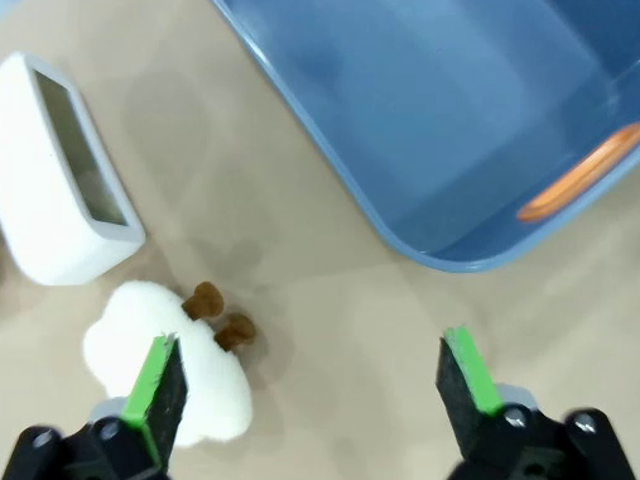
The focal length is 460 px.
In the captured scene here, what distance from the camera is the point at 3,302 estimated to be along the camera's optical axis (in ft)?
0.873

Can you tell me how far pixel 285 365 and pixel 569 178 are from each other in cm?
17.7

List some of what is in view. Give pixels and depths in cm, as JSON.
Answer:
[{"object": "cream fluffy plush toy", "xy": [207, 380], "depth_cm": 21.9}, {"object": "white rounded plastic digital clock", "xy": [42, 185], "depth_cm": 19.7}, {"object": "slate-blue rectangular plastic basket", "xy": [441, 101], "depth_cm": 25.3}]

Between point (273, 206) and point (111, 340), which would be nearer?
point (111, 340)

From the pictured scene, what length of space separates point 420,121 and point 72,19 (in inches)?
10.42

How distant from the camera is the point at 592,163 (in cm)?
17.8

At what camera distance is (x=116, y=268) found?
262mm

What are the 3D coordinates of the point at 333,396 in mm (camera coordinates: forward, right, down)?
(249, 8, 88)

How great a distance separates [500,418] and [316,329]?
163 mm

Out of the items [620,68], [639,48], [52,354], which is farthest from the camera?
[52,354]

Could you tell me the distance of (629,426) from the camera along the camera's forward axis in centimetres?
23.3

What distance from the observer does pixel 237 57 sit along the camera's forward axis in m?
0.269

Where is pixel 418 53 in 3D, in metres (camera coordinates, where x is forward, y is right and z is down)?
(0.256, 0.060, -0.112)

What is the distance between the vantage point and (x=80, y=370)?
259mm

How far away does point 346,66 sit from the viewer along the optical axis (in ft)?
0.846

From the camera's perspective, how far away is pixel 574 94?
0.804 ft

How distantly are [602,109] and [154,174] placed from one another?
0.284 m

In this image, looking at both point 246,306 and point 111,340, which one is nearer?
point 111,340
